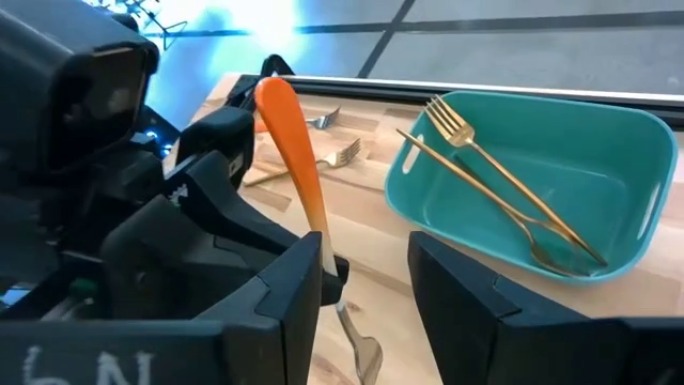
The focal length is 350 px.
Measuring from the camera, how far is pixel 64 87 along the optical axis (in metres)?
0.104

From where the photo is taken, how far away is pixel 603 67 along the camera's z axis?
1.284 metres

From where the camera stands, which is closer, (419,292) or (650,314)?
(419,292)

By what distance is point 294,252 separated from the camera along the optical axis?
0.086 meters

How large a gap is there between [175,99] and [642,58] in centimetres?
290.4

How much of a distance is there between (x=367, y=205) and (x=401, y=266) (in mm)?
94

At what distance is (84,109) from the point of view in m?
0.117

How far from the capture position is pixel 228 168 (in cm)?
16.1

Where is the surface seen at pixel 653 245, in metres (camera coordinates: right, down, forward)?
(0.262, 0.045, 0.289)

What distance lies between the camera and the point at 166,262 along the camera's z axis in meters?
0.119

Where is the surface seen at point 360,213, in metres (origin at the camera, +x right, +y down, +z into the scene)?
(0.026, 0.027, 0.441)

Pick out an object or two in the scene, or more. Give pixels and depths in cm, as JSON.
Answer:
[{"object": "teal tray", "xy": [641, 160], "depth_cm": 27.9}, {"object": "gold fork", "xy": [454, 122], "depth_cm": 36.3}]

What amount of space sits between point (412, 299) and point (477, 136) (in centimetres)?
19.0

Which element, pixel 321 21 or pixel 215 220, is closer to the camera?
pixel 215 220

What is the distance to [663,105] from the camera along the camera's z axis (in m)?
0.327

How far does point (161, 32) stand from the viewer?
11.936 ft

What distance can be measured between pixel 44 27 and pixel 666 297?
402mm

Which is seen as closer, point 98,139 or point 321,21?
point 98,139
